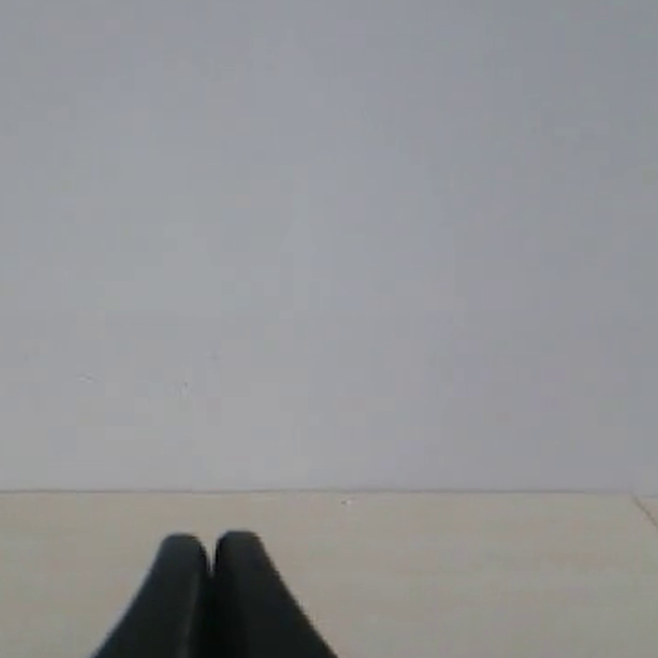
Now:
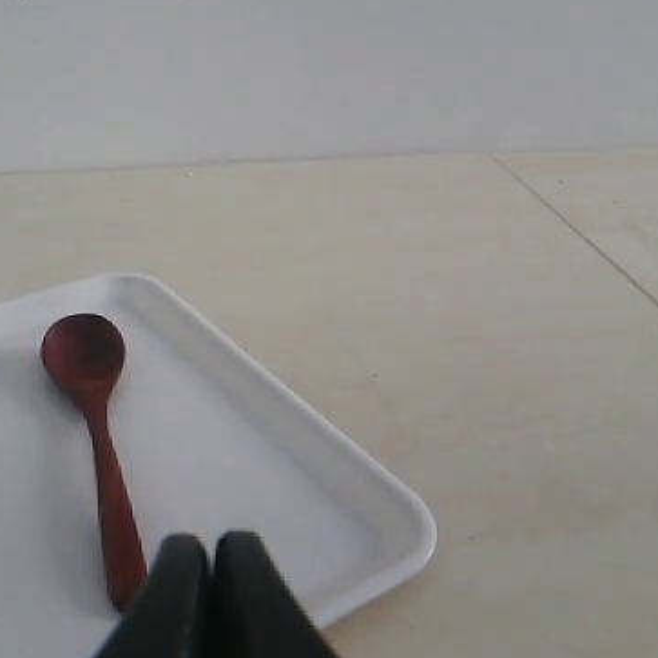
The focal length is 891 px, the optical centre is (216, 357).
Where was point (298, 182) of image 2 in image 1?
[445, 516]
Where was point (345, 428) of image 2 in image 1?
out of view
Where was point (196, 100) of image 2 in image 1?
[356, 441]
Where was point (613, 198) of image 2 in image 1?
out of view
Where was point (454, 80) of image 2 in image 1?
[593, 434]
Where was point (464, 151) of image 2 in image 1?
[606, 493]
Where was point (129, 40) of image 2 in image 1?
[301, 395]
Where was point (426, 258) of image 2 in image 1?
[565, 616]
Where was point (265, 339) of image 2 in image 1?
out of view
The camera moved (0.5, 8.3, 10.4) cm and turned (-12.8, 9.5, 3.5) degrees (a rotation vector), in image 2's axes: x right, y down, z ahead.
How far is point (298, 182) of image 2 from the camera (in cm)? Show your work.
In image 1: (445, 516)
Lens distortion: small
With the camera's turn undone = (445, 516) rotated by (12.8, -9.5, -3.5) degrees = (293, 304)
Parallax in y = 304 − 182 = 122 px
Pixels from centre = 304 − 357 = -53 px
Depth = (focal length × move down − pixels from centre × move ahead) ÷ parallax = (891 × 8.3 − (-53) × 10.4) ÷ 122 = (7395.3 − (-551.2)) ÷ 122 = 7946.5 ÷ 122 = 65.1 cm
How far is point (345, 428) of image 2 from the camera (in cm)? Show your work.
In image 1: out of view, so can't triangulate
Estimated depth ≈ 42.0 cm
